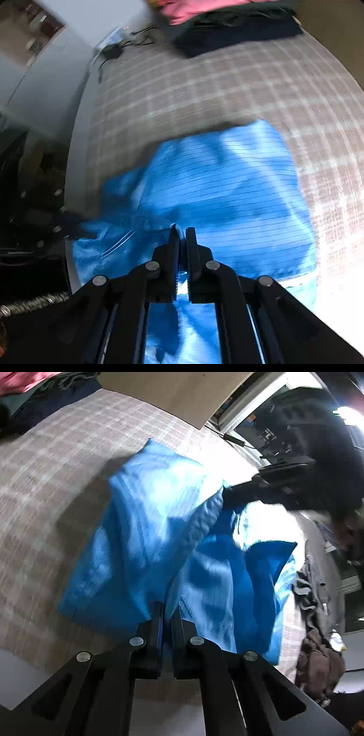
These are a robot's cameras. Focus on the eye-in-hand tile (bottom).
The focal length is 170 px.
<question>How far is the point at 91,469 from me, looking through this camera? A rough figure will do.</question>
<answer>19 centimeters from the camera.</answer>
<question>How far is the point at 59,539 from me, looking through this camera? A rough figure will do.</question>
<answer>15 centimeters from the camera.</answer>
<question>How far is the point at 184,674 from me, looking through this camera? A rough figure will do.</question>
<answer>6 centimeters from the camera.</answer>
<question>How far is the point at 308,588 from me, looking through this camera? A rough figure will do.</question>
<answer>37 centimeters from the camera.</answer>
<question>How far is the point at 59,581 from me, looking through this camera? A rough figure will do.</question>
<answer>13 centimeters from the camera.</answer>
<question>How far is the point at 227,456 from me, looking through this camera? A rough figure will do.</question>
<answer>40 centimeters from the camera.</answer>
